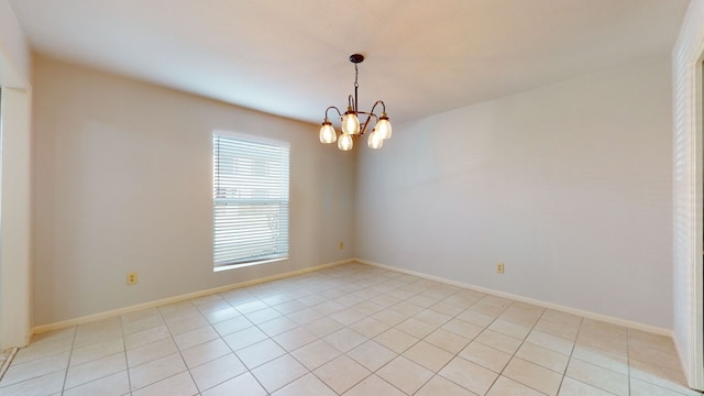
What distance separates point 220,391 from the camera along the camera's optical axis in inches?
65.6

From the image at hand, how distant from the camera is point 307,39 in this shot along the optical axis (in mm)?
2066

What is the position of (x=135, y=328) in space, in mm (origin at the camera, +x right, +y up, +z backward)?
(-1877, -1132, -2432)

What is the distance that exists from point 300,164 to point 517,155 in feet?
9.38

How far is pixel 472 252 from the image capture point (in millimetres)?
3508

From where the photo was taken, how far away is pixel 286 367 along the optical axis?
190 cm

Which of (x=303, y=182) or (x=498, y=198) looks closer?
(x=498, y=198)

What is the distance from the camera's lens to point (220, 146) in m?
3.45

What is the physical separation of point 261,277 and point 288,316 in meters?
1.25

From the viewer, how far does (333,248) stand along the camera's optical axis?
15.4 feet

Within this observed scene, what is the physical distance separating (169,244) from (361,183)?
115 inches

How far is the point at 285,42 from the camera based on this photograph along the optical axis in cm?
212

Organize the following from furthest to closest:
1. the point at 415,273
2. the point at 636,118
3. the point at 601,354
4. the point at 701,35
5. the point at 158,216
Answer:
the point at 415,273 → the point at 158,216 → the point at 636,118 → the point at 601,354 → the point at 701,35

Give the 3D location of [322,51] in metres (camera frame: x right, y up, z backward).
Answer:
(-0.23, 1.17, -2.23)

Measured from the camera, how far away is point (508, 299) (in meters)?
3.16

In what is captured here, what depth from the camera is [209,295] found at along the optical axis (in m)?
3.27

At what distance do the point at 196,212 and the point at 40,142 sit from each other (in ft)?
4.48

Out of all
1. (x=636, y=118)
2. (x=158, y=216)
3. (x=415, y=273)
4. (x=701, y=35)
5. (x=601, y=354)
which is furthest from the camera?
(x=415, y=273)

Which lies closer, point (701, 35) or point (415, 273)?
point (701, 35)

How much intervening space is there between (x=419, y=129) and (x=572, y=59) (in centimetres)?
190

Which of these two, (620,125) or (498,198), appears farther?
(498,198)

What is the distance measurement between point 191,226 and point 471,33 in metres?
3.29

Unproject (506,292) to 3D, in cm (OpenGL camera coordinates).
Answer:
(178, -109, -323)
